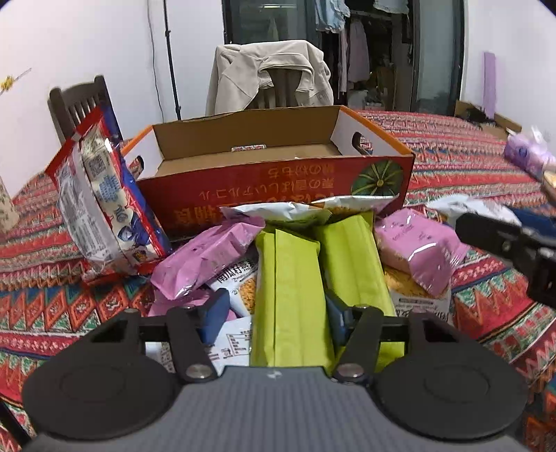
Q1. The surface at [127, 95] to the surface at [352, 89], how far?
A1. I'd say 3.150 m.

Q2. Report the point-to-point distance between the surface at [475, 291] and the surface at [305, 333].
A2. 0.168 m

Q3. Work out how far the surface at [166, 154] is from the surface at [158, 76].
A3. I'd say 1.429 m.

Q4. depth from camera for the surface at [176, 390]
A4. It's about 0.051 m away.

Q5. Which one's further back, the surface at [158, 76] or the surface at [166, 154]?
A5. Looks like the surface at [158, 76].

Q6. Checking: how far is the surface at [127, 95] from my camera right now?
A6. It's 1.089 m away.

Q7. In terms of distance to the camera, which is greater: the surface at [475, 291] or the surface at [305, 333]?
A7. The surface at [475, 291], it's more distant.

